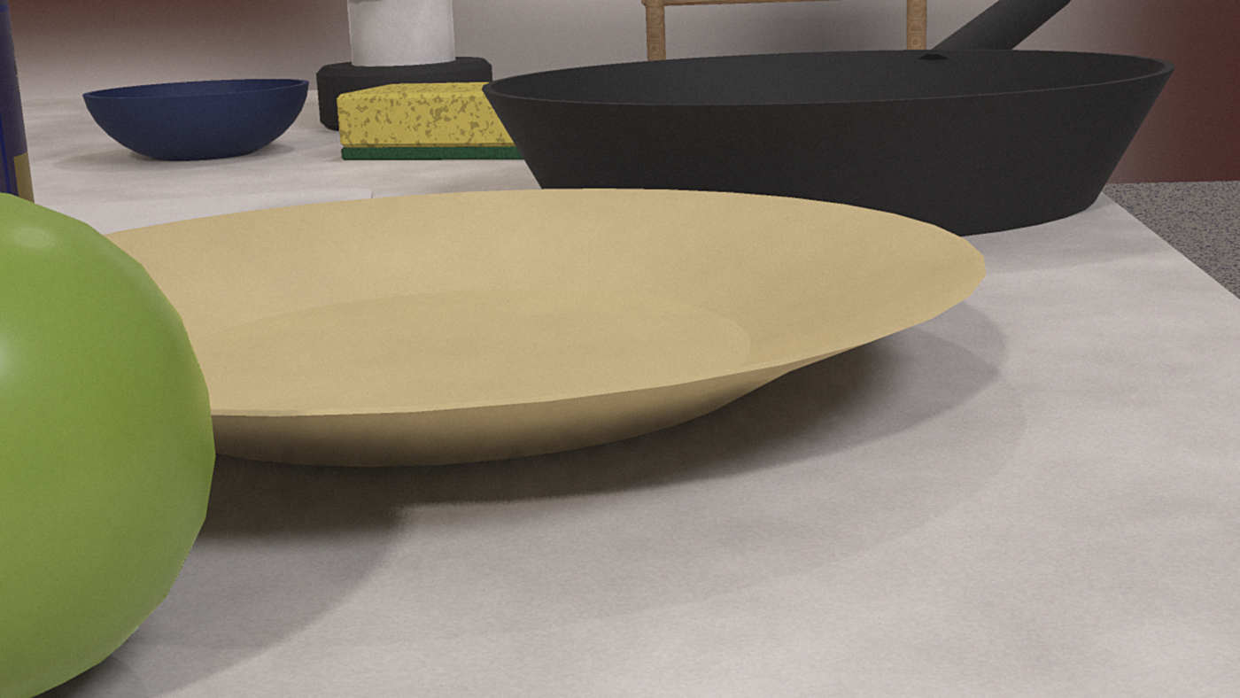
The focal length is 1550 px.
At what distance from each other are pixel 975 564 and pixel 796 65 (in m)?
0.468

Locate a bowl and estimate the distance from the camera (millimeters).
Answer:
[198, 116], 727 millimeters

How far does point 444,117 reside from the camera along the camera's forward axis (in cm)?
71.4

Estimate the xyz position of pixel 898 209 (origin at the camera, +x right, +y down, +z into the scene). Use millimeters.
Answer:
(83, -42, 463)

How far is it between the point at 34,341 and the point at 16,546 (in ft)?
0.072

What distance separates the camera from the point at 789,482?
260 millimetres

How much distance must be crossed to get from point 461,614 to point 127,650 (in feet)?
0.145

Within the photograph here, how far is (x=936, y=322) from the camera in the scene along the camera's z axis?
0.367 m

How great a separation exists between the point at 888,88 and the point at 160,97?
0.334 metres

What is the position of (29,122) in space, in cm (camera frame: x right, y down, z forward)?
(-38.5, -14.7, 101.0)

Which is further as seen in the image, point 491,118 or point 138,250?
point 491,118

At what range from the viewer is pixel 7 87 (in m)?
0.365

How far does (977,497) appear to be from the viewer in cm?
25.0

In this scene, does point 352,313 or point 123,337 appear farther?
point 352,313

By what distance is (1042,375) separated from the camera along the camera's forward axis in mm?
319

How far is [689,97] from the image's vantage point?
652 millimetres

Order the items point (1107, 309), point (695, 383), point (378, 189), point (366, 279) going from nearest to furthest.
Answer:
point (695, 383), point (1107, 309), point (366, 279), point (378, 189)

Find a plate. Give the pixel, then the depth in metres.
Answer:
(526, 314), 0.370 metres

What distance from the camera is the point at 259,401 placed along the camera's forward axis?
30.3 cm
